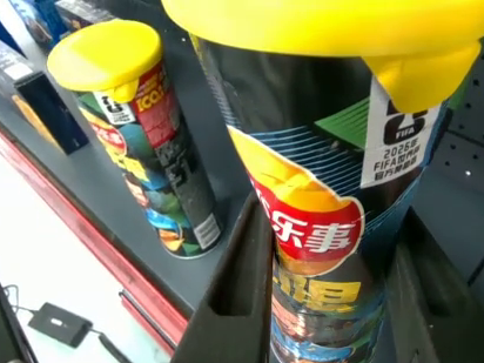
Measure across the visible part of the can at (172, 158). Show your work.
True size ≈ 21.4 cm
Edges: (87, 27), (220, 232)
Apparent size = √((220 - 87)² + (232 - 27)²) = 244 px
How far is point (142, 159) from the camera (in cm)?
28.8
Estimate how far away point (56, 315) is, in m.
1.41
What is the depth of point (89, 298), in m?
1.43
